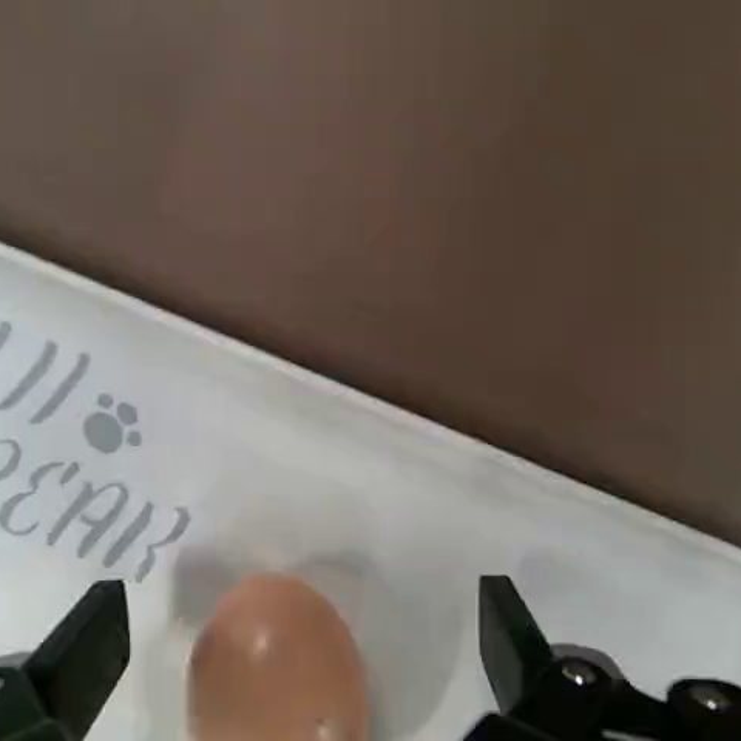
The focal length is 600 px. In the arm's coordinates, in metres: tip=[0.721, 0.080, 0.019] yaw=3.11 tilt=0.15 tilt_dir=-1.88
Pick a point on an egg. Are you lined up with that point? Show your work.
Egg: at (275, 670)
Where the gripper would land: (308, 582)
Error right in the picture ≈ -0.007 m
Error up in the picture ≈ -0.013 m
Picture right, in the arm's axes = (cos(yaw), sin(yaw)) = (cos(3.11), sin(3.11)) = (-1.000, 0.032)
Picture up, in the arm's axes = (-sin(yaw), cos(yaw)) = (-0.032, -1.000)
Move = error right × picture right + error up × picture up = -0.007 × (-1.000, 0.032) + (-0.013) × (-0.032, -1.000) = (0.007, 0.013) m
Target = tip + move = (0.721, 0.080) + (0.007, 0.013) = (0.728, 0.093) m
Length of the move = √(0.007² + 0.013²) = 0.015 m
Lined up (within 0.02 m)? 0.015 < 0.02, so yes
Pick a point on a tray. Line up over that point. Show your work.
Tray: at (56, 436)
Where the gripper would land: (308, 582)
Error right in the picture ≈ -0.068 m
Error up in the picture ≈ 0.039 m
Picture right, in the arm's axes = (cos(yaw), sin(yaw)) = (cos(3.11), sin(3.11)) = (-1.000, 0.032)
Picture up, in the arm's axes = (-sin(yaw), cos(yaw)) = (-0.032, -1.000)
Move = error right × picture right + error up × picture up = -0.068 × (-1.000, 0.032) + 0.039 × (-0.032, -1.000) = (0.067, -0.041) m
Target = tip + move = (0.721, 0.080) + (0.067, -0.041) = (0.788, 0.039) m
Length of the move = √(0.067² + (-0.041)²) = 0.079 m
Lined up before moving (within 0.02 m)? 0.079 ≥ 0.02, so no
